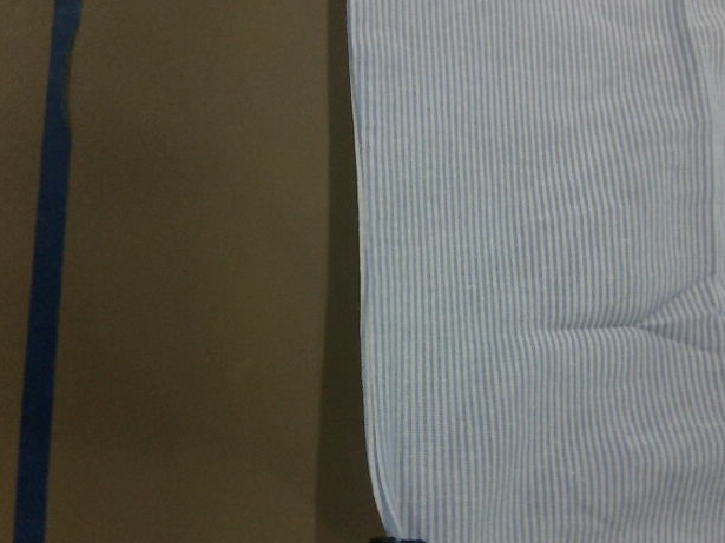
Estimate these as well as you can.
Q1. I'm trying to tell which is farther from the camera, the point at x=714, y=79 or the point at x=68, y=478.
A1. That's the point at x=714, y=79.

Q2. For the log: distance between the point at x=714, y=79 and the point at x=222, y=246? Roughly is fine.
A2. Estimated: 199mm.

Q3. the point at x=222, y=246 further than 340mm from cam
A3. no

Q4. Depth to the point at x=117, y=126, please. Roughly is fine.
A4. Roughly 199mm.

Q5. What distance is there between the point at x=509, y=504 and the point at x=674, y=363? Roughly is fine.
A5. It comes to 79mm.

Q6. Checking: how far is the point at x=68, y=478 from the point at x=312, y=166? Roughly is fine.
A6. About 135mm apart.

